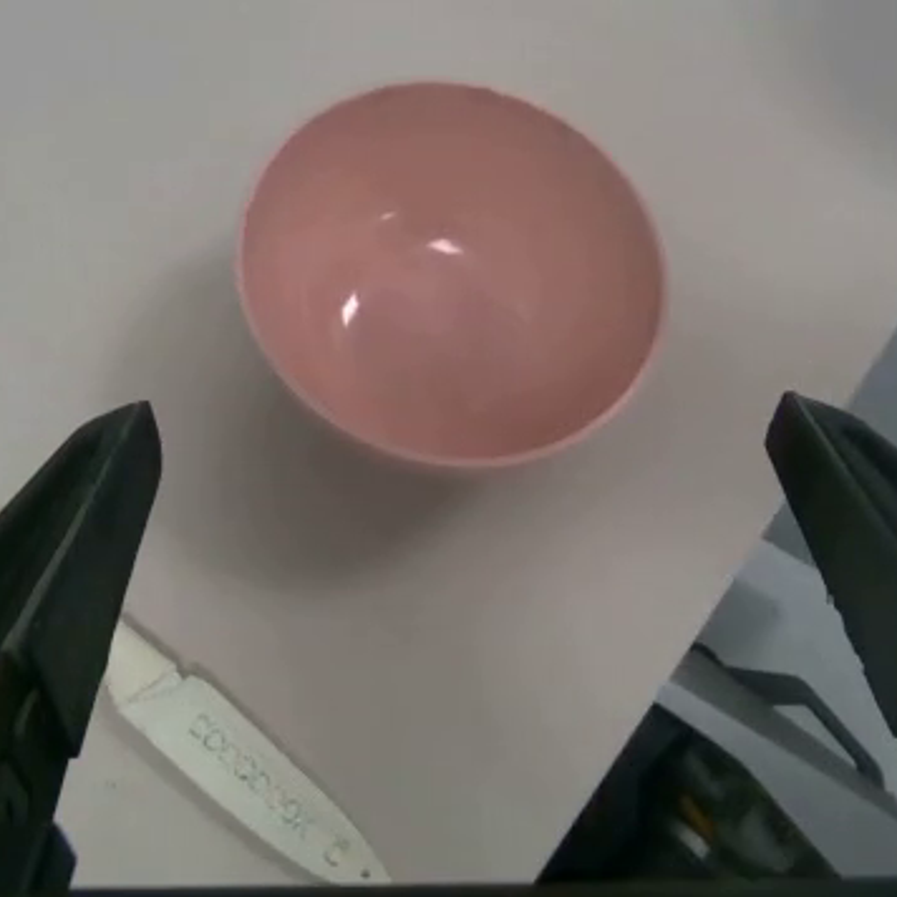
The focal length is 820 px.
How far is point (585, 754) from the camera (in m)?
0.275
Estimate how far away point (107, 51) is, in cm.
31.9
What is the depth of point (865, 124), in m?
0.376
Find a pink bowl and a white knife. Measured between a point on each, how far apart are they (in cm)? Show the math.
Pink bowl: pixel (449, 273), depth ≈ 31.7 cm
White knife: pixel (222, 744), depth ≈ 25.6 cm
Gap in the image plane ≈ 17.7 cm
Depth gap = 31.7 - 25.6 = 6.1 cm
Straight-line distance = sqrt(gap in the image plane^2 + depth gap^2) = sqrt(17.7^2 + 6.1^2) = 18.7 cm
